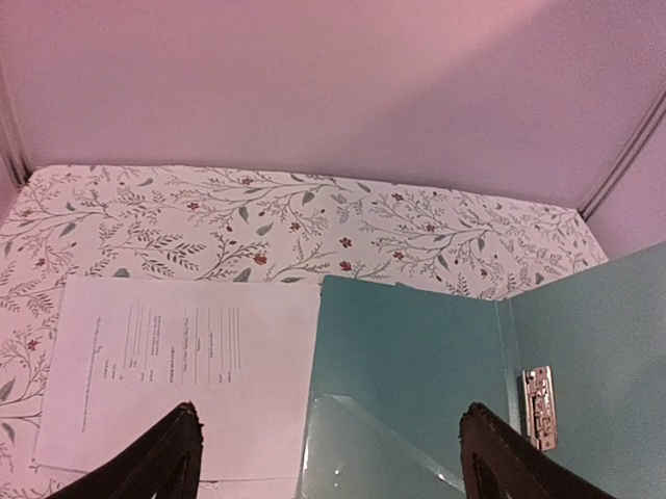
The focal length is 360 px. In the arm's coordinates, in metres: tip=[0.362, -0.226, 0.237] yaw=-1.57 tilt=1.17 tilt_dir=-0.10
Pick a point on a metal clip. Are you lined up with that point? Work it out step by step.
Metal clip: at (537, 379)
Spot straight below the gripper: (270, 476)
Offset right in the picture ≈ 0.301 m
Offset up in the picture ≈ 0.092 m
Picture right, in the arm's axes = (cos(yaw), sin(yaw)) = (cos(-1.57), sin(-1.57)) = (0.001, -1.000)
Picture up, in the arm's axes = (-sin(yaw), cos(yaw)) = (1.000, 0.001)
Move = offset right × picture right + offset up × picture up = 0.301 × (0.001, -1.000) + 0.092 × (1.000, 0.001) = (0.092, -0.301) m
Target = tip + move = (0.362, -0.226) + (0.092, -0.301) = (0.454, -0.527) m
Length of the move = √(0.092² + (-0.301)²) = 0.315 m
Lined up (within 0.02 m)? 0.315 ≥ 0.02, so no
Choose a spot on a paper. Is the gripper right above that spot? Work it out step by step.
Paper: at (144, 345)
Spot straight below the gripper: (270, 476)
Offset right in the picture ≈ -0.139 m
Offset up in the picture ≈ 0.111 m
Picture right, in the arm's axes = (cos(yaw), sin(yaw)) = (cos(-1.57), sin(-1.57)) = (0.001, -1.000)
Picture up, in the arm's axes = (-sin(yaw), cos(yaw)) = (1.000, 0.001)
Move = offset right × picture right + offset up × picture up = -0.139 × (0.001, -1.000) + 0.111 × (1.000, 0.001) = (0.111, 0.139) m
Target = tip + move = (0.362, -0.226) + (0.111, 0.139) = (0.473, -0.087) m
Length of the move = √(0.111² + 0.139²) = 0.178 m
Lined up (within 0.02 m)? 0.178 ≥ 0.02, so no
